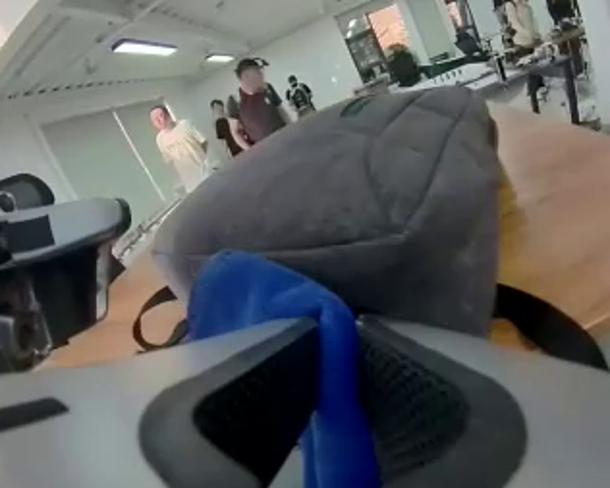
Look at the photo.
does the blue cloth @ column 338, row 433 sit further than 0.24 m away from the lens no
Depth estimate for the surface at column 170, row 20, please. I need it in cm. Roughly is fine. I'd say 295 cm.
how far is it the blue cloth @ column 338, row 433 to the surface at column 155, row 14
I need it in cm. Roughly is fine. The distance is about 420 cm.
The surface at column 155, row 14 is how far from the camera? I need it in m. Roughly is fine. Somewhere near 2.66 m.
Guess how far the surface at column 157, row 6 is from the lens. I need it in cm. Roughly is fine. Depth: 252 cm.
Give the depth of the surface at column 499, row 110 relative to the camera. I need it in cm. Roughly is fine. Its depth is about 47 cm.
